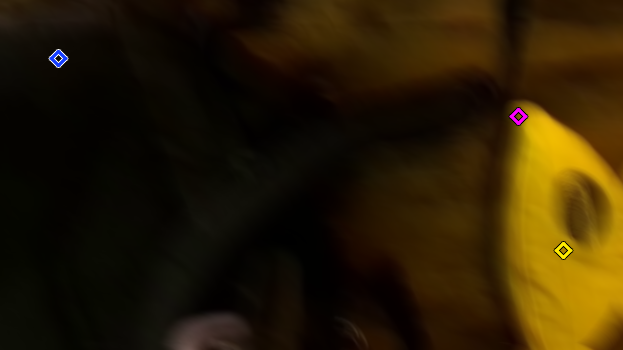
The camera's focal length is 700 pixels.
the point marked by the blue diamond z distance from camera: 0.432 metres
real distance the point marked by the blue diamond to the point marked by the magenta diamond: 0.287 metres
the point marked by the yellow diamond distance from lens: 0.456 metres
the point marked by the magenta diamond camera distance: 0.449 metres
